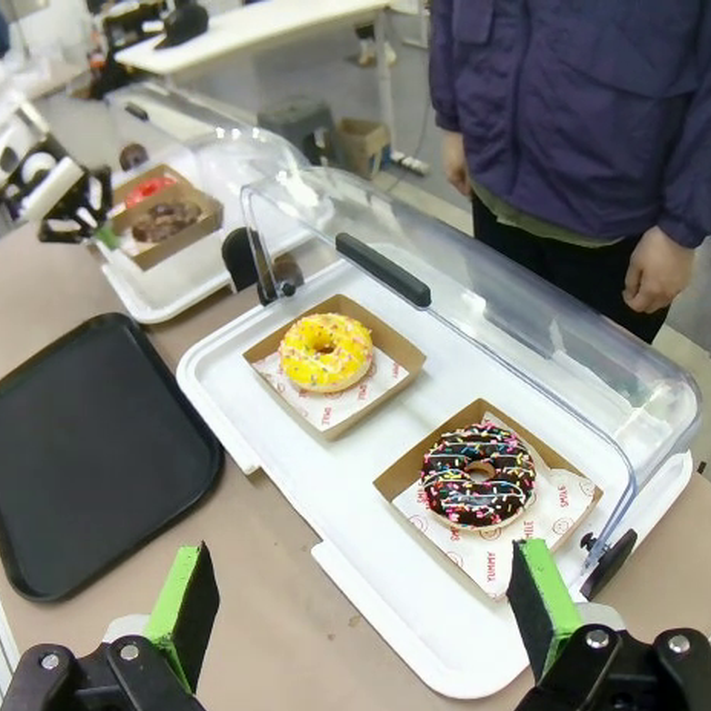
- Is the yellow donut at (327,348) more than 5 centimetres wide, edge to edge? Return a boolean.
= true
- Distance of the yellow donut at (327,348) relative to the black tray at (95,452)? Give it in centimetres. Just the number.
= 27.4
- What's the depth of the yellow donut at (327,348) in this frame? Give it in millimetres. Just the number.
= 555
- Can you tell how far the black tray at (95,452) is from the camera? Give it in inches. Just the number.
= 20.8
